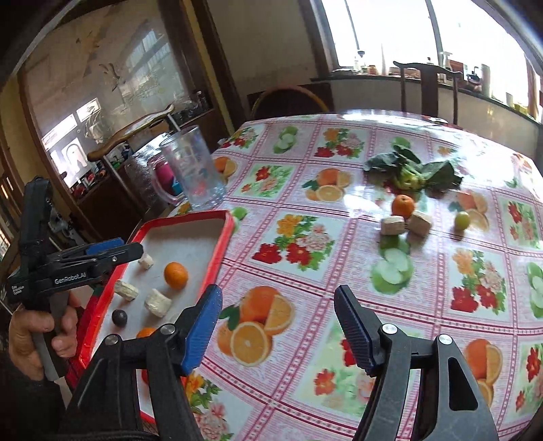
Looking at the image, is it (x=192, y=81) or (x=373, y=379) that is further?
(x=192, y=81)

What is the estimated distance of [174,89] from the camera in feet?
3.847

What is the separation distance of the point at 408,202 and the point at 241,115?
1801 mm

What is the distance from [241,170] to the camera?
43.8 cm

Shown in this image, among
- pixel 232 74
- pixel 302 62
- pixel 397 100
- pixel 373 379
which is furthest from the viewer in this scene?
pixel 232 74

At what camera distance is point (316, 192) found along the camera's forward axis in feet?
1.088

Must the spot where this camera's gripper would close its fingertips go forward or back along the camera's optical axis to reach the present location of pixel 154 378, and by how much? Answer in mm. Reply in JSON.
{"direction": "back", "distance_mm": 83}

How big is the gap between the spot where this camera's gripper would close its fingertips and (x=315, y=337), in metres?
0.087

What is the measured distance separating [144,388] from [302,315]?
0.213 m

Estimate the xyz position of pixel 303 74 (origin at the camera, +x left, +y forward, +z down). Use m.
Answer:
(-0.212, 1.280, -1.246)

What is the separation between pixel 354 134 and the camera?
37.7cm

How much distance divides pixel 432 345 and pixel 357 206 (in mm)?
245

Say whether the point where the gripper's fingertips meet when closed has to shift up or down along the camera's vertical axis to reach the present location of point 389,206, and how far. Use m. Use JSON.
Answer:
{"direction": "up", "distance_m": 0.076}

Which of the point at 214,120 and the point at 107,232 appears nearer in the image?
the point at 107,232

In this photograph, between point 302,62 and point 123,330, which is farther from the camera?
point 302,62

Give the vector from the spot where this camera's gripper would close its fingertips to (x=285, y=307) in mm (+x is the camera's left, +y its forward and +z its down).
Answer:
(-9, 79, 41)

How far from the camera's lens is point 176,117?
1.160m

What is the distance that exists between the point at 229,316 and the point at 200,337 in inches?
5.80

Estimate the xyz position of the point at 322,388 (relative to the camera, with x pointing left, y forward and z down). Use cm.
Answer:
(-4.0, 14.1, 13.4)

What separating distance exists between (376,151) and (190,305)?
40.2 cm

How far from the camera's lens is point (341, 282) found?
214 millimetres

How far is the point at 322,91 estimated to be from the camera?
1.308 meters

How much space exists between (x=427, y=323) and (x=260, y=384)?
169mm

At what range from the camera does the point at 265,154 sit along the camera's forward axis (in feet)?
1.436

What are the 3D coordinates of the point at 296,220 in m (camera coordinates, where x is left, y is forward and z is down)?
(-0.029, 0.298, -0.018)

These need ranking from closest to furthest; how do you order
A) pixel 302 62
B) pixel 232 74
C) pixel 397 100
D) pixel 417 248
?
1. pixel 417 248
2. pixel 397 100
3. pixel 302 62
4. pixel 232 74

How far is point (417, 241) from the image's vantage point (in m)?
0.218
